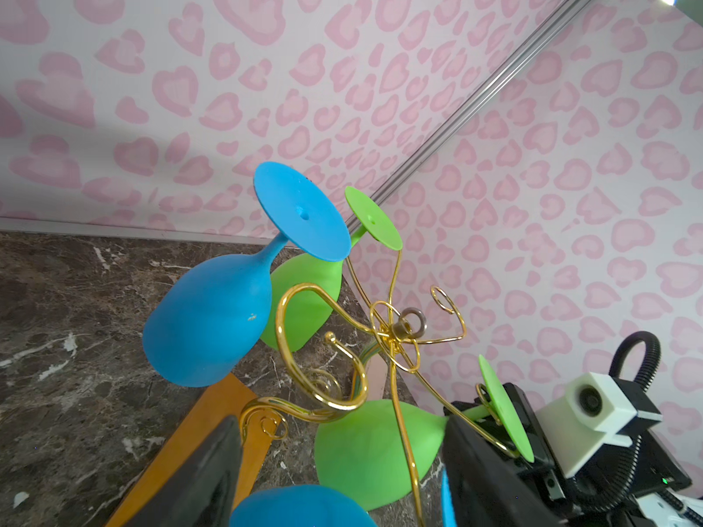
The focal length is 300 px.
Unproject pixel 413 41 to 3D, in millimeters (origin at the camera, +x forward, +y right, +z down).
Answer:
(551, 113, -383)

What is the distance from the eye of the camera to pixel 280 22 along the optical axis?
0.393 meters

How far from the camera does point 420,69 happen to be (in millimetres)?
616

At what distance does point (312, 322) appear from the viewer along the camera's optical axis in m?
0.325

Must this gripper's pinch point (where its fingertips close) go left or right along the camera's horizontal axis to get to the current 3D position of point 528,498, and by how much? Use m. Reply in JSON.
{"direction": "right", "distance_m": 0.042}

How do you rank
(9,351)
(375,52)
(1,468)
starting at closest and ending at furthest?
(1,468)
(9,351)
(375,52)

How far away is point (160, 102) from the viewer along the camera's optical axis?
14.94 inches

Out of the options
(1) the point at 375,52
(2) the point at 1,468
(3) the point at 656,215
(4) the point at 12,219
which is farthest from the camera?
(3) the point at 656,215

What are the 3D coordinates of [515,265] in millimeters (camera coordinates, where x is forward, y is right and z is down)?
(787, 423, 6)

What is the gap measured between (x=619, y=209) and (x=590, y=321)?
9.65 inches

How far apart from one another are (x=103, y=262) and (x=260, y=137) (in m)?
0.306

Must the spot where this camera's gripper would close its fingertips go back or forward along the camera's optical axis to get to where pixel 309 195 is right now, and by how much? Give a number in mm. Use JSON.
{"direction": "forward", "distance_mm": 110}

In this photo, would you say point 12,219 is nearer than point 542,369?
Yes

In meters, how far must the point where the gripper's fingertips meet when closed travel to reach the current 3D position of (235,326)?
0.155

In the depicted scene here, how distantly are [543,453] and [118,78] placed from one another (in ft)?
1.832

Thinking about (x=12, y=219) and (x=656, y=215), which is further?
(x=656, y=215)

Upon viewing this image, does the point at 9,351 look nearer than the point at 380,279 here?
Yes

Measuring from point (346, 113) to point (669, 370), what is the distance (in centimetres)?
84.6

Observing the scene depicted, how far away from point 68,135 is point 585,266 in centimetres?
98.2

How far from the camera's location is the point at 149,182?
460 millimetres

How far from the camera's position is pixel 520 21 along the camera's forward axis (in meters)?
0.675

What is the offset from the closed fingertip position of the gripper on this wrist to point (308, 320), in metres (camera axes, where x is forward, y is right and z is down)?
(0.227, -0.044, 0.008)

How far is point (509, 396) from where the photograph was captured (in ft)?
0.955

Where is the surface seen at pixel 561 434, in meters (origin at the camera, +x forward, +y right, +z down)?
(0.261, 0.179, 0.137)

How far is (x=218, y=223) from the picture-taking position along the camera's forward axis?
2.056 feet

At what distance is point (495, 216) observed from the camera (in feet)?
2.636

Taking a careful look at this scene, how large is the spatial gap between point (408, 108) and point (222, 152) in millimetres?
435
